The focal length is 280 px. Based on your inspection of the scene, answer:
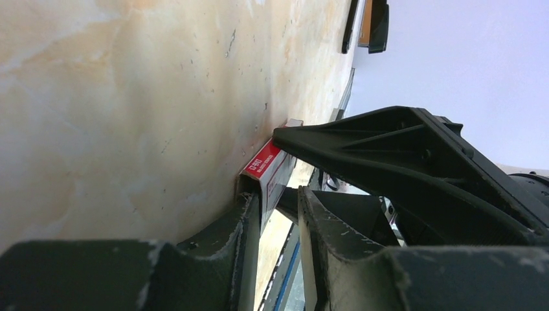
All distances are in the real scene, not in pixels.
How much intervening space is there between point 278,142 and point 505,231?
105 mm

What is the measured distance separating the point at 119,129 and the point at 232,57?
0.055m

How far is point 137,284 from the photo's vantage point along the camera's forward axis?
31 millimetres

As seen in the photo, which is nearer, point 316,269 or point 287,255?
point 316,269

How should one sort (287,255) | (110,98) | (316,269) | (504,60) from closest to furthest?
(110,98), (316,269), (287,255), (504,60)

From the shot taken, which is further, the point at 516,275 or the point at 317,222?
the point at 317,222

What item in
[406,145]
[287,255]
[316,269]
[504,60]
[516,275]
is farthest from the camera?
[504,60]

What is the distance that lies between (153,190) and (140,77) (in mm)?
31

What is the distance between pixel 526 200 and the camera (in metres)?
0.100

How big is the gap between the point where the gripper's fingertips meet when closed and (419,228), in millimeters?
80

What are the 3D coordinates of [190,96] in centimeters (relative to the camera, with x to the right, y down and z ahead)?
(-2.7, -1.8, 8.4)

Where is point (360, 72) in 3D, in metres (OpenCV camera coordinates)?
(0.218, -0.222, 0.744)

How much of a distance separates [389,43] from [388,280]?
29.41 inches

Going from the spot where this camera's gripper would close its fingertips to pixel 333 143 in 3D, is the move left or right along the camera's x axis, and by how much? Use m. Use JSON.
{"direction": "right", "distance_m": 0.029}

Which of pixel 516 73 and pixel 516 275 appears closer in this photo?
pixel 516 275

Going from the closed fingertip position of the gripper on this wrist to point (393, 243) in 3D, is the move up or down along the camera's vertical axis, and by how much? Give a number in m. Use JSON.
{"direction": "down", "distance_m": 0.032}

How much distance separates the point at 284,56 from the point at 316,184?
292 millimetres

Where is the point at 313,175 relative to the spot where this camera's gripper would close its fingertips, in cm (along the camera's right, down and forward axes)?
(4.7, 0.8, 23.8)

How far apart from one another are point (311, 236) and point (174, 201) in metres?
0.047

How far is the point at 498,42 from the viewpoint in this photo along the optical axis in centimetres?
60.4

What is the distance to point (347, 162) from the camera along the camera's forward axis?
13.2 centimetres

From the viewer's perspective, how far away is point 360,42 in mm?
414

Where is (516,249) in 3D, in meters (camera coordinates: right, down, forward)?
(0.029, 0.011, 0.033)

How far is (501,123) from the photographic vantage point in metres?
0.693

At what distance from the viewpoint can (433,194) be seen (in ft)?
0.352

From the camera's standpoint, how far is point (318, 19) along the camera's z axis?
0.742 ft

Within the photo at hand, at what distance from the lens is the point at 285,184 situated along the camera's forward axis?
7.17 inches
